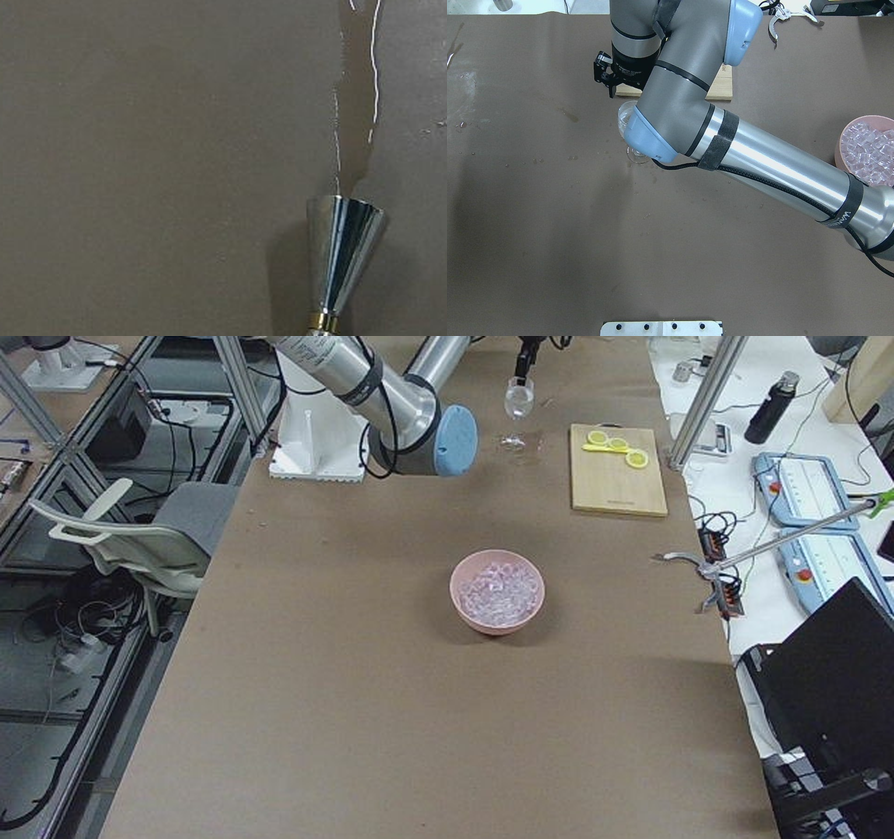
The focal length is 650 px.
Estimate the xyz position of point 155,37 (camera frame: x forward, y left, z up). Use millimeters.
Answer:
(423, 45, 85)

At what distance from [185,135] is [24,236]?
0.357 ft

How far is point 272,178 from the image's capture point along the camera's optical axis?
0.398m

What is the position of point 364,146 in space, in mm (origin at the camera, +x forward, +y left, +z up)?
(409, -89, 13)

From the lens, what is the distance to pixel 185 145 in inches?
15.76

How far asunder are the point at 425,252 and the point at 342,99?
0.108 meters

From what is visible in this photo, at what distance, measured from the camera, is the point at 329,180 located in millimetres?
400

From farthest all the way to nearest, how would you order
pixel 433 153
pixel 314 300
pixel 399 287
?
pixel 433 153 → pixel 399 287 → pixel 314 300

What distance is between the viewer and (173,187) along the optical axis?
39.1cm

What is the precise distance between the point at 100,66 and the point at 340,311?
20.7 centimetres

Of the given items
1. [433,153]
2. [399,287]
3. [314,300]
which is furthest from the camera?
[433,153]

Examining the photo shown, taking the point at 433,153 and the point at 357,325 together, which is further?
the point at 433,153

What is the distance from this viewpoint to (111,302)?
367 millimetres

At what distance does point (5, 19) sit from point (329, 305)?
0.268 m

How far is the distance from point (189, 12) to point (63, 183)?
0.459ft

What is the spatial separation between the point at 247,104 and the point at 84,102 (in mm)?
101

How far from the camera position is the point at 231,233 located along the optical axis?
15.14 inches

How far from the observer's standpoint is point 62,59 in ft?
1.356

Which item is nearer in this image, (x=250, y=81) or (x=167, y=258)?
(x=167, y=258)

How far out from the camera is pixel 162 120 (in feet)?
1.329

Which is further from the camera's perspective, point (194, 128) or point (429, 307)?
point (194, 128)

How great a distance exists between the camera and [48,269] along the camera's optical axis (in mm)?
371

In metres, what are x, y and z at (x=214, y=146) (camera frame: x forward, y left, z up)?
(0.401, 0.006, 0.013)
